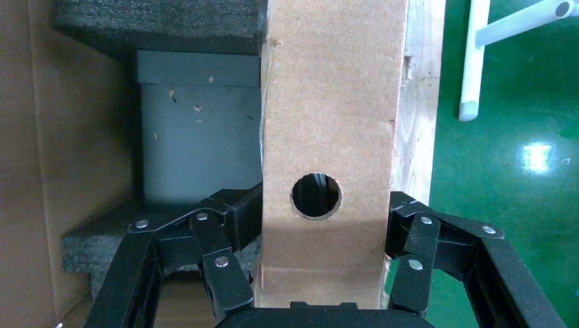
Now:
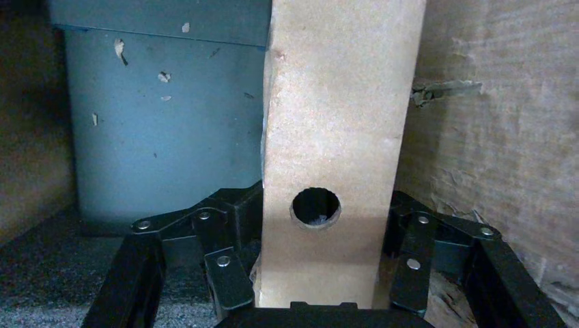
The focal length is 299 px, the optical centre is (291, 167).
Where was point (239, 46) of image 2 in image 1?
[243, 87]
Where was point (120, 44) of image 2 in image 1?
[172, 90]
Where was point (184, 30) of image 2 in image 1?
[210, 80]
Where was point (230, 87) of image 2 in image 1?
[238, 112]
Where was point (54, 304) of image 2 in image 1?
hidden
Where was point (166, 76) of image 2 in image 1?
[199, 107]
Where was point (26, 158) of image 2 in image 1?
[115, 161]
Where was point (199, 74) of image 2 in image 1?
[218, 105]
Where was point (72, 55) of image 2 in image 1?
[144, 98]
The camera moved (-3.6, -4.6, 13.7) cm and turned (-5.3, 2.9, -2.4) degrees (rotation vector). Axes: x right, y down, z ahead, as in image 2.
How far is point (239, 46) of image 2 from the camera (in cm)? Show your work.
Same point in image 1: (243, 87)
Lens distortion: small
Corrected for the turn = (243, 87) rotated by (5.3, -2.9, 2.4) degrees = (230, 53)
Disparity in x = 230 - 239 = -9 px, too small to triangulate
Depth: about 23.8 cm
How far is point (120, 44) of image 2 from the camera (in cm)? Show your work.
Same point in image 1: (172, 90)
Lens distortion: small
Corrected for the turn = (172, 90) rotated by (5.3, -2.9, 2.4) degrees = (154, 52)
Disparity in x = 154 - 120 = 34 px
Pixels from centre = 154 - 291 = -137 px
Depth = (focal length * move right - pixels from centre * move ahead) / disparity = (299 * (-3.6) - (-137) * 13.7) / 34 = (-1076.4 - (-1876.9)) / 34 = 800.5 / 34 = 23.5 cm
